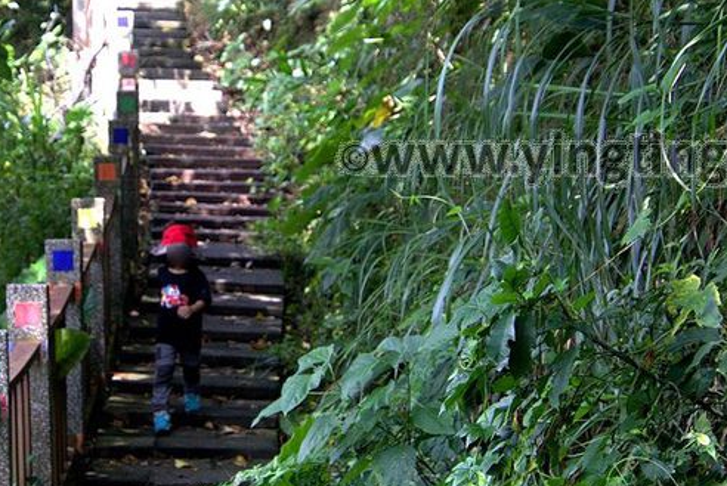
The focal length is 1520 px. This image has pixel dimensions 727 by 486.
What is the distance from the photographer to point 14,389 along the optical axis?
6.00m

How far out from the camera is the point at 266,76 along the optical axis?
15.5 m

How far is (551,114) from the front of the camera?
4.68 m

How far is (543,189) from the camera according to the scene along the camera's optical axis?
4377 millimetres

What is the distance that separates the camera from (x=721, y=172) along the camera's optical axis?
389cm

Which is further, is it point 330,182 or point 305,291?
point 305,291

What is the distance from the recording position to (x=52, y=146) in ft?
37.4

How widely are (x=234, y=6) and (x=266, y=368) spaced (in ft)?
30.5

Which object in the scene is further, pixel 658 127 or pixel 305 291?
pixel 305 291

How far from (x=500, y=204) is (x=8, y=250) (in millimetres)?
6678

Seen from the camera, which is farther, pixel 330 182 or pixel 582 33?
pixel 330 182

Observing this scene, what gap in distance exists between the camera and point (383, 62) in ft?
25.9

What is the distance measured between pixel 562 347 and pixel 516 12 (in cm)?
126

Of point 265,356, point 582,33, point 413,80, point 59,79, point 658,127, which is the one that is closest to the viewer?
point 658,127

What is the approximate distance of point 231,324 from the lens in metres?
10.2

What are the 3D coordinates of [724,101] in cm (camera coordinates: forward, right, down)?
(381, 88, -35)

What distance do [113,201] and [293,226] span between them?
2068mm

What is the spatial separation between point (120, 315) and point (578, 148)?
6.26m

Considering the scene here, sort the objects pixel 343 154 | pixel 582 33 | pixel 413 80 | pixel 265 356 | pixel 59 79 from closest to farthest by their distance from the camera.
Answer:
pixel 582 33 → pixel 413 80 → pixel 343 154 → pixel 265 356 → pixel 59 79

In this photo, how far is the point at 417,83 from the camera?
6.25m

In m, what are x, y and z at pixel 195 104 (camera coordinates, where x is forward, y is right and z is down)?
(15.82, -1.75, -1.45)

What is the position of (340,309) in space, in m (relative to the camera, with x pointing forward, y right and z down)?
(8.22, -0.12, 0.36)

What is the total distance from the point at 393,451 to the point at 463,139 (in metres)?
1.66
